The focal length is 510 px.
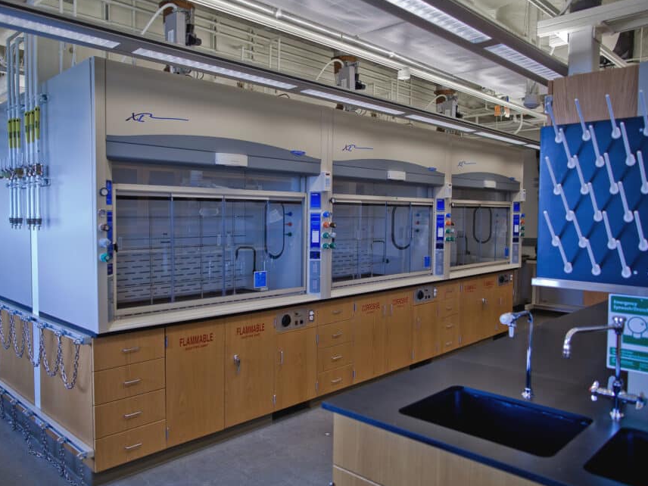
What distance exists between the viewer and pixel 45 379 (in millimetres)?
3520

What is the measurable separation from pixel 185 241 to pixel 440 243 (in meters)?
3.08

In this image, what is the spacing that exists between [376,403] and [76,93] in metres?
2.53

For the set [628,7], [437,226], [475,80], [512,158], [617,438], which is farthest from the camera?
[512,158]

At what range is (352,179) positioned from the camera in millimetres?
4854

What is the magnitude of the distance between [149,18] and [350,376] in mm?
3713

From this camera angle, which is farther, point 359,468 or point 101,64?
point 101,64

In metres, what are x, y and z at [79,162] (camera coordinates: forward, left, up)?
(3.06, 1.49, 0.49)

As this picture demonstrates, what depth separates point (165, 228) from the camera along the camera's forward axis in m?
3.58

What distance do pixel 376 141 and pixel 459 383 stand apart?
301 centimetres

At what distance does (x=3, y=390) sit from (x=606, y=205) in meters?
4.37

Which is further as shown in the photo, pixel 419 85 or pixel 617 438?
pixel 419 85

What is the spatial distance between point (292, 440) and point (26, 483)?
169 cm

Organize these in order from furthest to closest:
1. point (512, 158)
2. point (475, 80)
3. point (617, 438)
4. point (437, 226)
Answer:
1. point (512, 158)
2. point (437, 226)
3. point (475, 80)
4. point (617, 438)

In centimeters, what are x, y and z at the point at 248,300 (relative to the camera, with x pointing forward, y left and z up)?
(392, 58, -45)

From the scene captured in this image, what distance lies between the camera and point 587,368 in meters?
2.54

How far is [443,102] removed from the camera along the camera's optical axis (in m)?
5.17

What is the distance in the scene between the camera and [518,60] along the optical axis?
320 cm

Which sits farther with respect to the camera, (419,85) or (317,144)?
(419,85)

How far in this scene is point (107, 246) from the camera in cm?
298

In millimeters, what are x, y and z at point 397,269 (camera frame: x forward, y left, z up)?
(5641, -813, -297)

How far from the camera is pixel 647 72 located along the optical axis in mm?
1868

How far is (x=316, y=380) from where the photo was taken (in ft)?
13.8
